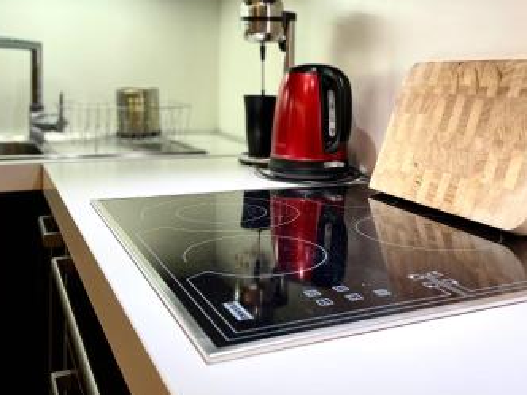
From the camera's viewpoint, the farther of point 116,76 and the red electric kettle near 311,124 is point 116,76.
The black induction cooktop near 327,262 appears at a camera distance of 1.1 meters.
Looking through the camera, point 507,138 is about 1.3 meters away.
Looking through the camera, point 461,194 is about 1.3 meters away.
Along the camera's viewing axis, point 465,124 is 1.3 meters out.
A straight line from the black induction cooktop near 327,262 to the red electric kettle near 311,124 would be 0.5 meters long.
